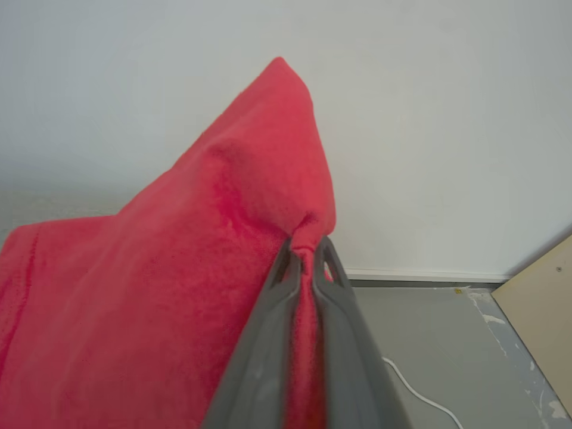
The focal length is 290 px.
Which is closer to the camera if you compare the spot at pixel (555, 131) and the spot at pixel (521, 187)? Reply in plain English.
I'd say the spot at pixel (555, 131).
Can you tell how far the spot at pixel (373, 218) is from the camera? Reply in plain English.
That's 20.3 in.
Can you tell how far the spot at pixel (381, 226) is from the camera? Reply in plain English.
Estimated at 20.8 in.
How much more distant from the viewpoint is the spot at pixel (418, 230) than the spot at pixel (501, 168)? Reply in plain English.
Something like 3.0 in.
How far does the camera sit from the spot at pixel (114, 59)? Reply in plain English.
12.8 in from the camera.
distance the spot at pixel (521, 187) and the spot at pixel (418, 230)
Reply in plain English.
It comes to 8.1 in.
